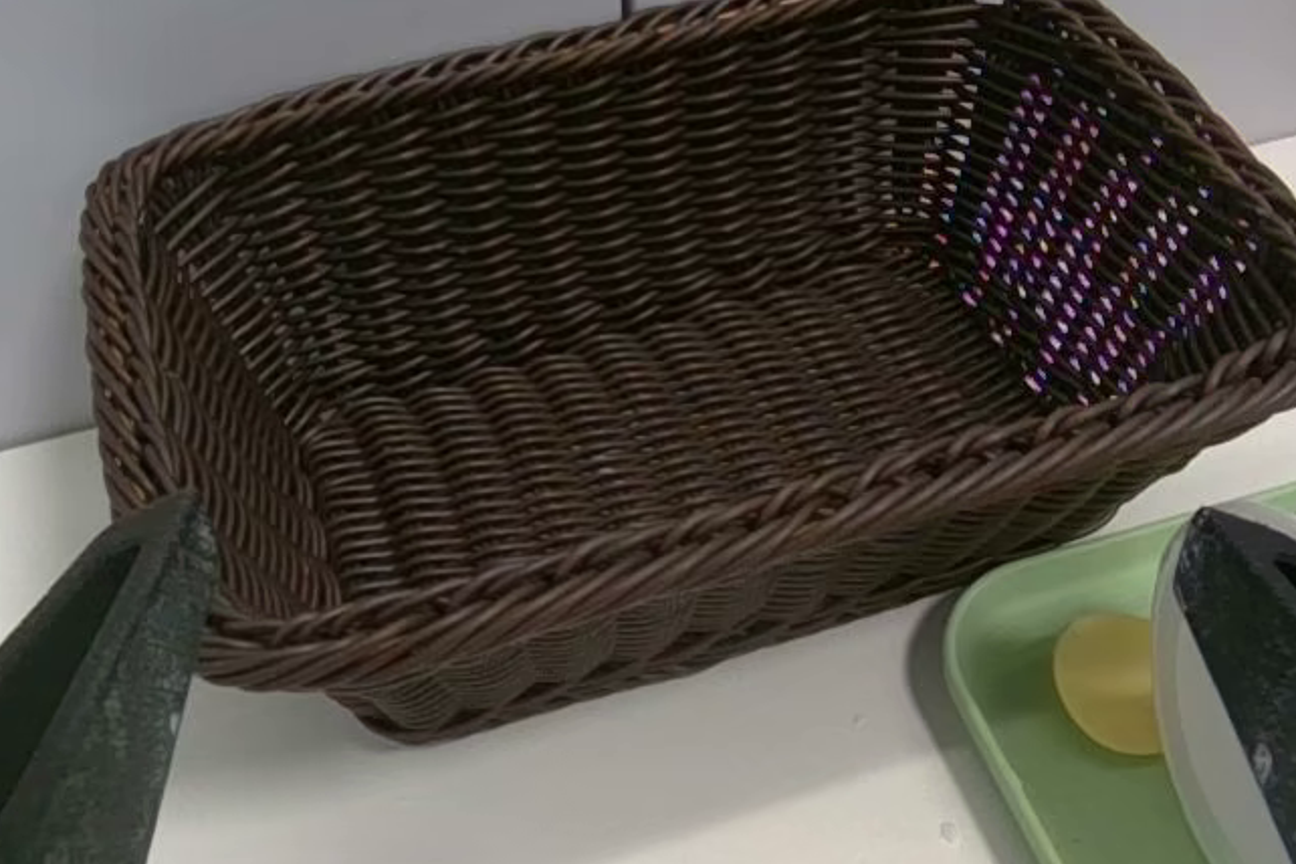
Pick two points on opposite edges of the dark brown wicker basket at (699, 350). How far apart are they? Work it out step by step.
Actual size ~ 29.9 cm
Edge pixels: (106, 490), (1264, 165)
Size in the image = sqrt((1264 - 106)**2 + (490 - 165)**2) = 1203 px
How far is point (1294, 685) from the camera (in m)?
0.103
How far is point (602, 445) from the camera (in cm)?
41.6
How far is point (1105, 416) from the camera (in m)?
0.292
